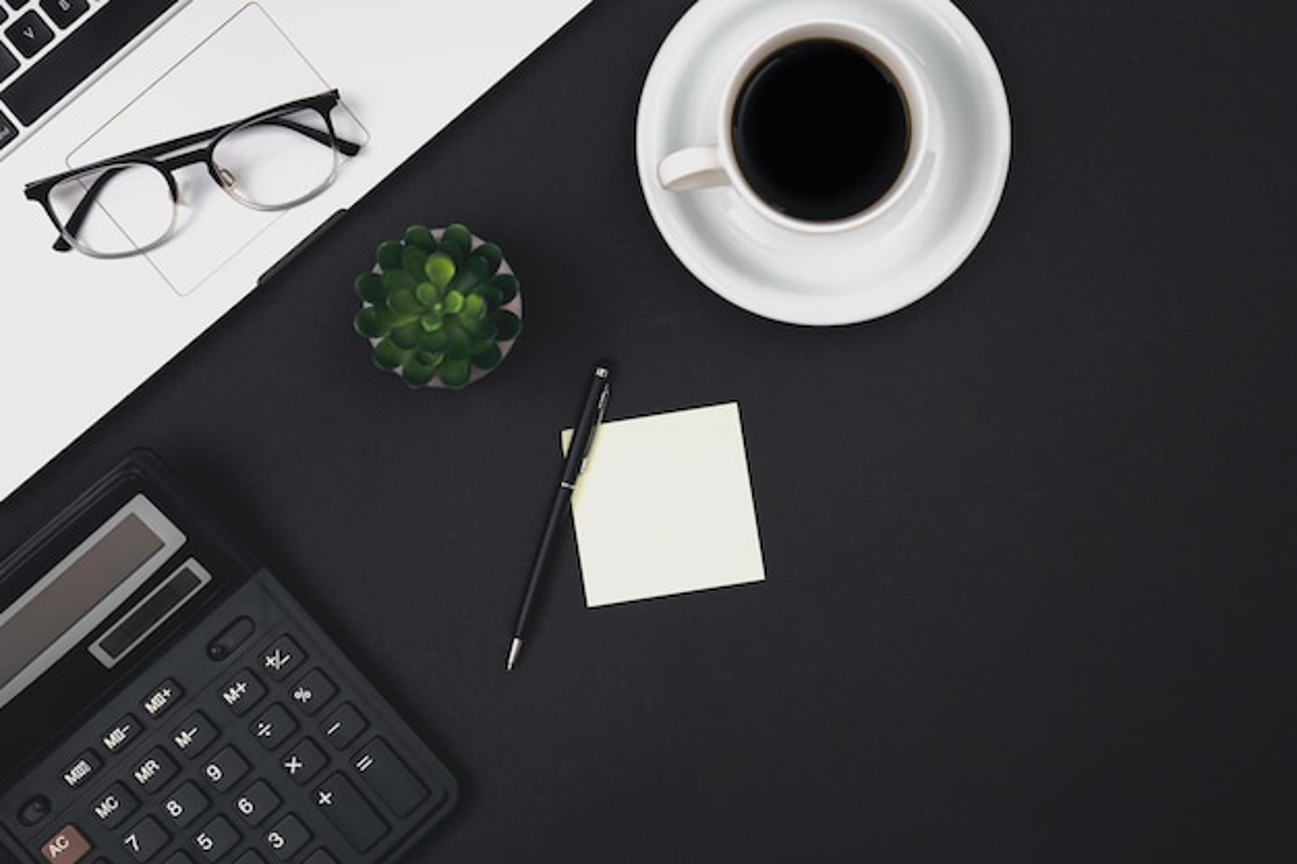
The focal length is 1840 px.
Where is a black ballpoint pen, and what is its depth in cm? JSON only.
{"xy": [564, 494], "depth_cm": 79.4}
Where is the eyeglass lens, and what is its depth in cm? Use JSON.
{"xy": [276, 160], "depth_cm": 78.2}
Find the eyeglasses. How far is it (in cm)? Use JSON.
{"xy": [228, 156], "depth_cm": 78.3}
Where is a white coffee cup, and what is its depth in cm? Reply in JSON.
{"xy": [823, 104], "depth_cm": 75.0}
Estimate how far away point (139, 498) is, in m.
0.768
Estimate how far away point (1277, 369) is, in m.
0.796
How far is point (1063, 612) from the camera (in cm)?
80.0
